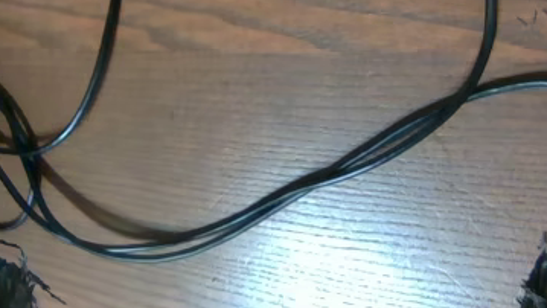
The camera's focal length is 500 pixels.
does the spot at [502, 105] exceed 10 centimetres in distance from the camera yes
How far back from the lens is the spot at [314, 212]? 26.1 centimetres
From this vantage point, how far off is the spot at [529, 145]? 22.2 centimetres
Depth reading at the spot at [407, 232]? 24.8 centimetres
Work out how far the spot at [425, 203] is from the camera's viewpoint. 24.2 centimetres
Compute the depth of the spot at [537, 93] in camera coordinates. 21.8 centimetres
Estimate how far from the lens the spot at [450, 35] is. 22.5 centimetres
